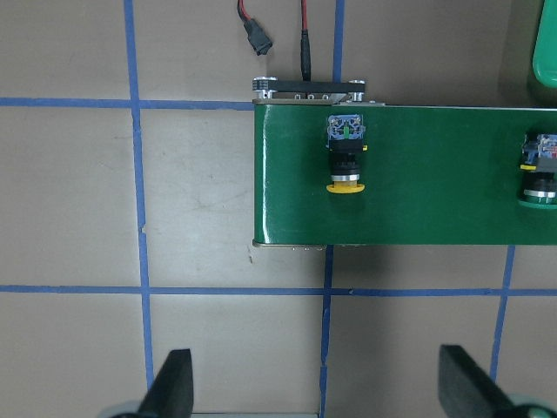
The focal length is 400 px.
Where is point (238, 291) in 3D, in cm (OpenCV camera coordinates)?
(-5.6, 10.7, 53.6)

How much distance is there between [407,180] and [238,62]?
23.6cm

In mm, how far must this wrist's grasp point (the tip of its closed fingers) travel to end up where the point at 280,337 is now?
409

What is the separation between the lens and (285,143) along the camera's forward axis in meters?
0.422

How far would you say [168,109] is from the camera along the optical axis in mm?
481

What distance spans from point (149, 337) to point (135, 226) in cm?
15.6

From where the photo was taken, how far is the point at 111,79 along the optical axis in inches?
18.60

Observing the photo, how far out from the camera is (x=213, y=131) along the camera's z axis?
0.488 metres

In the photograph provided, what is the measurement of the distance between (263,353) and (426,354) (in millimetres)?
227

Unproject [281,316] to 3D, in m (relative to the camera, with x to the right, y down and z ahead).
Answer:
(0.001, 0.143, 0.545)

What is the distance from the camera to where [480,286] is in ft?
1.776

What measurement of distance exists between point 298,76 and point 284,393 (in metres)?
0.428

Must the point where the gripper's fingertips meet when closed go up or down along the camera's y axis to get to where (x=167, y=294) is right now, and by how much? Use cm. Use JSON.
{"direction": "down", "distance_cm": 5.4}

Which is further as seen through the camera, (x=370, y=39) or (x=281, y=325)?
(x=281, y=325)

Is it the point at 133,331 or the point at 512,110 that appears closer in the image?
the point at 512,110

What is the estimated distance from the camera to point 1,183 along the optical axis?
0.497m

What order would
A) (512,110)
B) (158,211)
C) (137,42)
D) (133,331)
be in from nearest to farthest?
(512,110), (137,42), (158,211), (133,331)

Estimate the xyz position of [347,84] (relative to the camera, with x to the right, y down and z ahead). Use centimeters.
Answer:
(7.2, -13.6, 43.5)

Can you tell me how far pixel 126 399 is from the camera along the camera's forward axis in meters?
0.570

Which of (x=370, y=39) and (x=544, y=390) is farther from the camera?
(x=544, y=390)

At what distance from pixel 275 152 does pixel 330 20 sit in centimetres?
17.4

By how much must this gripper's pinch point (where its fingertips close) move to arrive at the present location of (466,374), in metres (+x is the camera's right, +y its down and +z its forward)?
(0.044, -0.008, -0.038)

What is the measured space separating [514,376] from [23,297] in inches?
26.97

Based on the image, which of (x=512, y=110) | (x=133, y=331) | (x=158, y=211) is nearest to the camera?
(x=512, y=110)

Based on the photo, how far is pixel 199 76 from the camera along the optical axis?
0.474m

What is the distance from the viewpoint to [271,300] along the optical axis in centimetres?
53.9

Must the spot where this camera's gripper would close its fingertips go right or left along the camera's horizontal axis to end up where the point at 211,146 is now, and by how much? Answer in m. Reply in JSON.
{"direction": "left", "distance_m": 0.098}
